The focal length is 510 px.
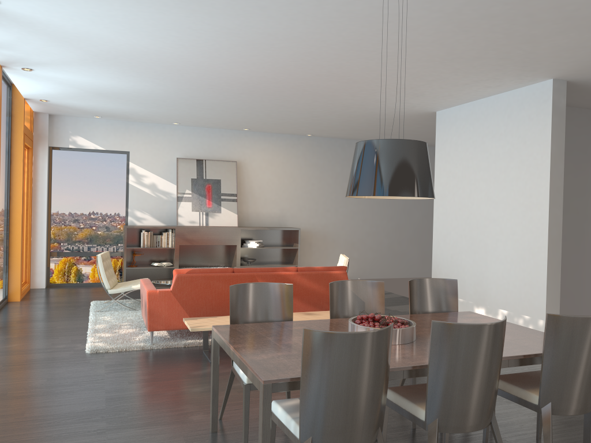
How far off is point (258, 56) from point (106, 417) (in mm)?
3753

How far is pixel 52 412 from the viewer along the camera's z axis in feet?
12.2

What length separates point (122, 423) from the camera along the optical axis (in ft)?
11.6

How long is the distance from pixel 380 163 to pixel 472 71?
343 cm

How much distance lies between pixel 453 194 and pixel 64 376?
5723mm

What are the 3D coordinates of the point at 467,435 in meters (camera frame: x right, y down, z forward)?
(1.17, 1.49, 3.49)

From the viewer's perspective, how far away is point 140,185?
9.90m

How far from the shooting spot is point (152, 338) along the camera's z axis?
5.48 m

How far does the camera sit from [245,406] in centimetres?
315

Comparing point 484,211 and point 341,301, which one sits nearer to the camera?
point 341,301

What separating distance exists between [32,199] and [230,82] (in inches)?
189

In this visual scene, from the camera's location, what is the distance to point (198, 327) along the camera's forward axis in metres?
4.94

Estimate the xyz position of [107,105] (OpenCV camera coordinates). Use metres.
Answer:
(-3.06, -1.81, 8.30)

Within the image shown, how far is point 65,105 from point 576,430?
27.0ft

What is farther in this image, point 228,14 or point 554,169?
point 554,169

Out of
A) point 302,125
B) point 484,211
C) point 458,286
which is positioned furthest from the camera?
point 302,125

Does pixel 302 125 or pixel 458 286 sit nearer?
pixel 458 286

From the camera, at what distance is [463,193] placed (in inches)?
295

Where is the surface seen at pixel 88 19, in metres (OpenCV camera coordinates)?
(-1.83, -1.74, 4.51)

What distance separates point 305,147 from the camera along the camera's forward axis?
11.1m

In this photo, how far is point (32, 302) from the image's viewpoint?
25.8 ft

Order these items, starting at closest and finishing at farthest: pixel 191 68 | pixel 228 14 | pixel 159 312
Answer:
pixel 228 14 → pixel 159 312 → pixel 191 68

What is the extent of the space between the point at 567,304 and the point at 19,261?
27.3 feet
